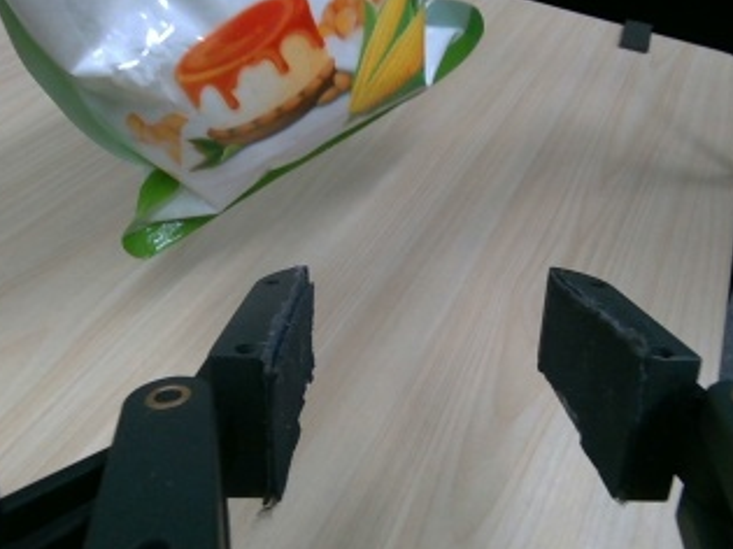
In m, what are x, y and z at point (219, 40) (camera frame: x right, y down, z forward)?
(-0.038, -0.061, 0.133)

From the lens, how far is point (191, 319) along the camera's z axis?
0.20m

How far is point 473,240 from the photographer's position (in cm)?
23.4

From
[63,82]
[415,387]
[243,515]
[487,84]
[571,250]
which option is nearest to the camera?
[63,82]

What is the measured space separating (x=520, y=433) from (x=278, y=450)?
0.13 metres

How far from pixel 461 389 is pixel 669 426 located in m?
0.12

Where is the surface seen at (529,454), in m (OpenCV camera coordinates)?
(0.056, 0.062, 0.172)

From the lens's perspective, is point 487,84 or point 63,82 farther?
point 487,84

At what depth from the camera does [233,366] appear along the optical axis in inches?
2.79

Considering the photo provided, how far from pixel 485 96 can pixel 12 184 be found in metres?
0.26

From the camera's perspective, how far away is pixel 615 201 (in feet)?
0.83

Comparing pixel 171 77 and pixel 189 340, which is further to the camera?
pixel 189 340

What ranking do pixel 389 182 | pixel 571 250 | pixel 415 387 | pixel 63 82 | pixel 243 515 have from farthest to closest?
pixel 389 182 → pixel 571 250 → pixel 415 387 → pixel 243 515 → pixel 63 82

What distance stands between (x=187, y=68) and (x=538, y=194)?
0.18m

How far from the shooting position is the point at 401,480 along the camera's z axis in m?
0.17

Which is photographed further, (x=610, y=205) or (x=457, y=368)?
(x=610, y=205)

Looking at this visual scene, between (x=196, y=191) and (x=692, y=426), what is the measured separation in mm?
148

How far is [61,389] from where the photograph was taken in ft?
0.60

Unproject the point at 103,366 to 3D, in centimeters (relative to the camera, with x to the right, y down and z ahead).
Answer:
(-9.7, 3.4, 19.0)

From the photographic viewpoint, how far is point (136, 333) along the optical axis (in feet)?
0.65

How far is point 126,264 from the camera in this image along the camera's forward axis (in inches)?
8.71

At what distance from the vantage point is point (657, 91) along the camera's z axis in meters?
0.32

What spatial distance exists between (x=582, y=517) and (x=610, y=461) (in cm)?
10.1
